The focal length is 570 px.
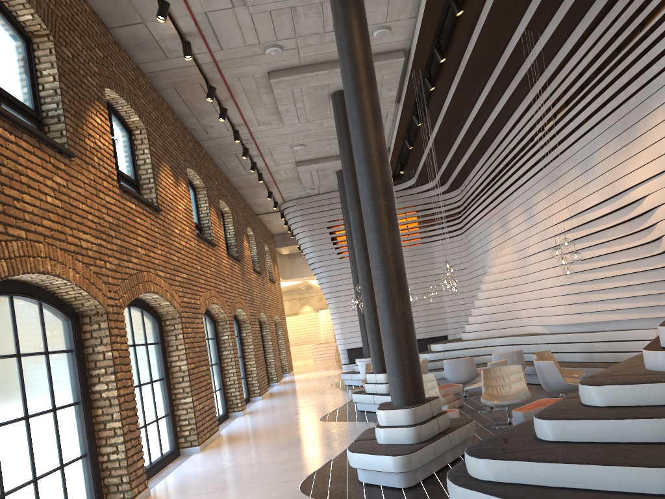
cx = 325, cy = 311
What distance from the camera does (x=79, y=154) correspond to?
20.6 ft

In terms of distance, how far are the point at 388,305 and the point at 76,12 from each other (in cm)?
511

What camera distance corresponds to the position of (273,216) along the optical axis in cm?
2151

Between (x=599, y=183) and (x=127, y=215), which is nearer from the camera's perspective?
(x=127, y=215)

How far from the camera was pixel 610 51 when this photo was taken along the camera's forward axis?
7.55 metres

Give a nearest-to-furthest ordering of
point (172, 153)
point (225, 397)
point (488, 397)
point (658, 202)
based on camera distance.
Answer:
point (658, 202) → point (488, 397) → point (172, 153) → point (225, 397)

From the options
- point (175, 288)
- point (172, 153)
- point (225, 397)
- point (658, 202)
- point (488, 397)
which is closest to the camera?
point (658, 202)

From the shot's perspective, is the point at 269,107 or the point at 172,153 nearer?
the point at 172,153

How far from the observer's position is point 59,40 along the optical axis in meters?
6.23

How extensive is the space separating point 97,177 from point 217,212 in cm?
702

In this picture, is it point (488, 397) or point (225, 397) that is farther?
point (225, 397)

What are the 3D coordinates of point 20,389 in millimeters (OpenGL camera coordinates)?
(-2756, -704, -5167)

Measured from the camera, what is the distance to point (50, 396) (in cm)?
567

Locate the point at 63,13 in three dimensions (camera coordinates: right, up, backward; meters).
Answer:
(-2.95, 3.35, -6.43)

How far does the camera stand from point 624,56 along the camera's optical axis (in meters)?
7.27

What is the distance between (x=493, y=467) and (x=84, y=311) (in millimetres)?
4646

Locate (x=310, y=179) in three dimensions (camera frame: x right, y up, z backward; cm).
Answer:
(-46, 381, -1656)

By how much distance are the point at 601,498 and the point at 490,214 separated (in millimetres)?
11497

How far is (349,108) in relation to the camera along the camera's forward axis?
6.27 m

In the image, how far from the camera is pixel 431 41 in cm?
918

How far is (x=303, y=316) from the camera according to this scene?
3781 centimetres

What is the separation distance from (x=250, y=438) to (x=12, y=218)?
5969 millimetres

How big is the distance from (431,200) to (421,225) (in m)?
0.90
